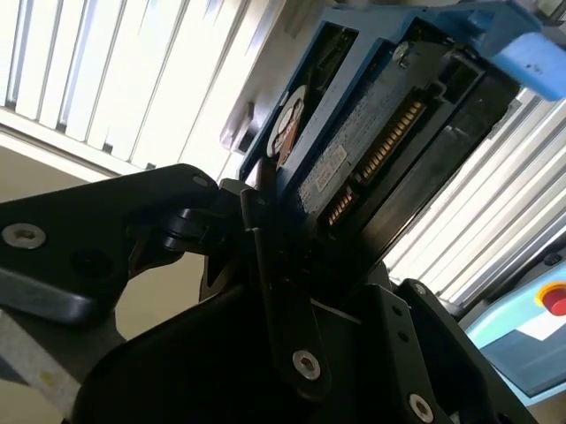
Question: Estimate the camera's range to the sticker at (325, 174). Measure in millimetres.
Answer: 117 millimetres.

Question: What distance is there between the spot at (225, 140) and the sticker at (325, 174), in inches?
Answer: 8.0 inches.

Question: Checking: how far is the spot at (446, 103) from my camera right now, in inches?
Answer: 3.4 inches.

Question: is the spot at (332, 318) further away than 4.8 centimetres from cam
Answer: Yes.

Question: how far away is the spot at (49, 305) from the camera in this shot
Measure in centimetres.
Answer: 6.2 centimetres.

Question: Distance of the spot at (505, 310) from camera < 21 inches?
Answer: Yes.

